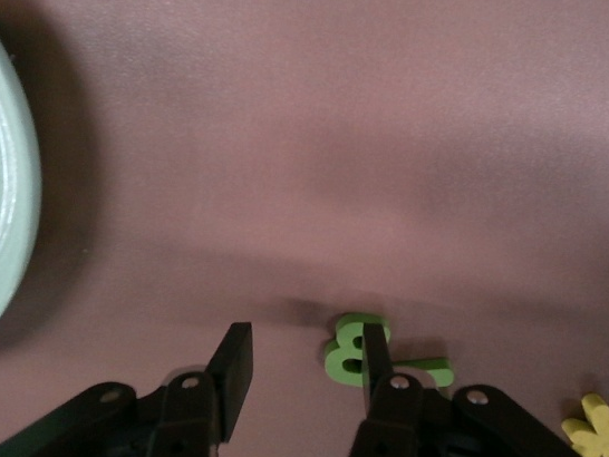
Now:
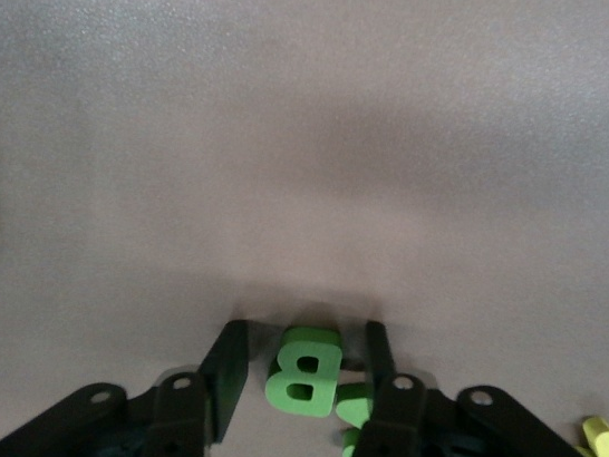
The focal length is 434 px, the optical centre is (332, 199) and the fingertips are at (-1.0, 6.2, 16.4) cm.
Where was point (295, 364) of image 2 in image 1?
[351, 342]
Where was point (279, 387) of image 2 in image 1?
[336, 362]
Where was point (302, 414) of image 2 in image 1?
[354, 385]
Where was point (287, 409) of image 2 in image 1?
[342, 381]
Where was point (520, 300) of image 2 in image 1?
[517, 293]
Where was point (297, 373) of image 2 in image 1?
[352, 350]
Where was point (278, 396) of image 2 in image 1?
[335, 369]
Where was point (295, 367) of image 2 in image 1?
[351, 345]
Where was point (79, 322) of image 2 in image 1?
[173, 305]
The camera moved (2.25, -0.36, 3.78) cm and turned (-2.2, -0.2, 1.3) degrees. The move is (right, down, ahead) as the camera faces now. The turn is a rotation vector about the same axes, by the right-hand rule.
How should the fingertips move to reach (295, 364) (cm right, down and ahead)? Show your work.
Match in image 1: (351, 342)
Lens distortion: small
Without the rotation = (351, 342) rotated by (2.2, 0.2, -1.3) degrees = (355, 323)
Parallax in x = 355 - 295 = 60 px
Pixels from centre = 355 - 332 = 23 px
Depth = (focal length * move right - pixels from centre * move ahead) / parallax = (434 * 2.25 - 23 * 3.78) / 60 = (976.5 - 86.94) / 60 = 889.56 / 60 = 14.8 cm
Right of the camera = (x - centre x) * depth / focal length = (295 - 332) * 14.8 / 434 = -1.3 cm
Down from the camera = (y - centre y) * depth / focal length = (364 - 199) * 14.8 / 434 = 5.6 cm
Offset = (right, down, depth) - fingertips = (-1.3, 5.6, 14.8) - (-1.0, 6.2, 16.4) = (-0.3, -0.6, -1.6) cm
Between the fingers? yes
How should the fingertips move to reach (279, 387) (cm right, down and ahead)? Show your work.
Match in image 1: (336, 362)
Lens distortion: small
Without the rotation = (336, 362) rotated by (2.2, 0.2, -1.3) degrees = (341, 343)
Parallax in x = 341 - 279 = 62 px
Pixels from centre = 341 - 332 = 9 px
Depth = (focal length * move right - pixels from centre * move ahead) / parallax = (434 * 2.25 - 9 * 3.78) / 62 = (976.5 - 34.02) / 62 = 942.48 / 62 = 15.2 cm
Right of the camera = (x - centre x) * depth / focal length = (279 - 332) * 15.2 / 434 = -1.9 cm
Down from the camera = (y - centre y) * depth / focal length = (387 - 199) * 15.2 / 434 = 6.6 cm
Offset = (right, down, depth) - fingertips = (-1.9, 6.6, 15.2) - (-1.0, 6.2, 16.4) = (-0.9, 0.4, -1.2) cm
Between the fingers? yes
